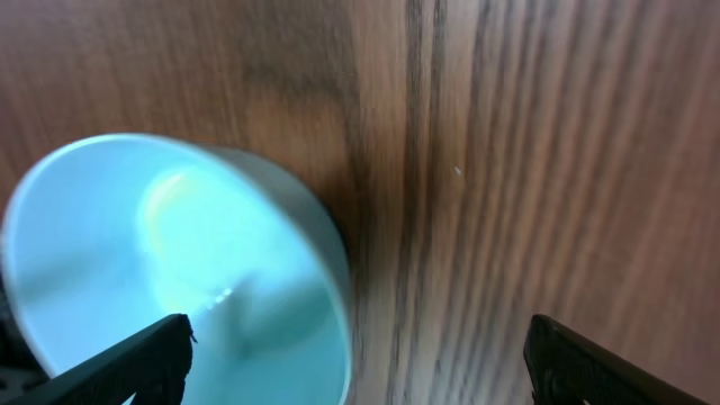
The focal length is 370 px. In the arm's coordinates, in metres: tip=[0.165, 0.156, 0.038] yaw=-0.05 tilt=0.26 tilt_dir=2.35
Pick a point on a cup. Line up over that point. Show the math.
Cup: at (161, 226)
Spot straight below the gripper: (382, 254)
Gap right in the picture ≈ -0.093 m
Gap up in the picture ≈ 0.005 m
Picture right, in the arm's axes = (cos(yaw), sin(yaw)) = (cos(-0.05), sin(-0.05)) = (0.999, -0.050)
Picture up, in the arm's axes = (-sin(yaw), cos(yaw)) = (0.050, 0.999)
Move = gap right × picture right + gap up × picture up = -0.093 × (0.999, -0.050) + 0.005 × (0.050, 0.999) = (-0.093, 0.010) m
Goal = tip + move = (0.165, 0.156) + (-0.093, 0.010) = (0.072, 0.166) m
Length of the move = √((-0.093)² + 0.010²) = 0.094 m
Lined up before the move (within 0.02 m)? 0.094 ≥ 0.02, so no
